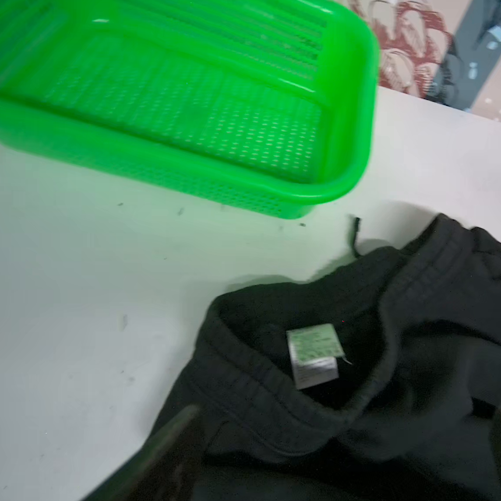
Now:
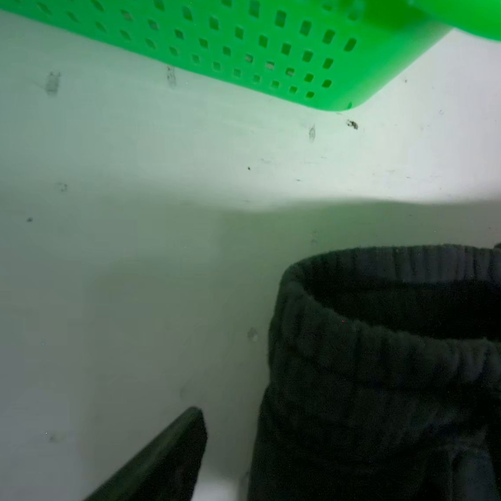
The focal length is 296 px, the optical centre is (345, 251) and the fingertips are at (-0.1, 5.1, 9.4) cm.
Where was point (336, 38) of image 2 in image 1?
[275, 198]
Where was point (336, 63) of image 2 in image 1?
[280, 204]
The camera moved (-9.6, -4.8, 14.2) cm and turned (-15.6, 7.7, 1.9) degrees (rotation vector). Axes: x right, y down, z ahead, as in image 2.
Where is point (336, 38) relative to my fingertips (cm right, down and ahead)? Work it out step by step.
Same point in image 1: (275, 198)
Lens distortion: small
Without the rotation = (275, 198) rotated by (15.6, -7.7, -1.9) degrees = (219, 107)
Parallax in x = 219 - 336 = -117 px
Pixels from centre = 219 - 345 = -126 px
Depth = (focal length × move right - pixels from centre × move ahead) / parallax = (296 × (-9.6) - (-126) × 14.2) / (-117) = (-2841.6 - (-1789.2)) / (-117) = -1052.4 / (-117) = 9.0 cm
Right of the camera ≈ -0.3 cm
Down from the camera ≈ -6.0 cm
From the fingertips = (right, down, depth) - fingertips = (-0.3, -6.0, 9.0) - (-0.1, 5.1, 9.4) = (-0.2, -11.1, -0.4) cm
If I closed now, would that point be between the fingertips? no
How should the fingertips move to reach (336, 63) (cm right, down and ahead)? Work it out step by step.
Same point in image 1: (280, 204)
Lens distortion: small
Without the rotation = (280, 204) rotated by (15.6, -7.7, -1.9) degrees = (225, 114)
Parallax in x = 225 - 336 = -111 px
Pixels from centre = 225 - 345 = -120 px
Depth = (focal length × move right - pixels from centre × move ahead) / parallax = (296 × (-9.6) - (-120) × 14.2) / (-111) = (-2841.6 - (-1704)) / (-111) = -1137.6 / (-111) = 10.2 cm
Right of the camera ≈ -0.3 cm
Down from the camera ≈ -6.0 cm
From the fingertips = (right, down, depth) - fingertips = (-0.3, -6.0, 10.2) - (-0.1, 5.1, 9.4) = (-0.2, -11.1, 0.8) cm
If I closed now, would that point be between the fingertips? no
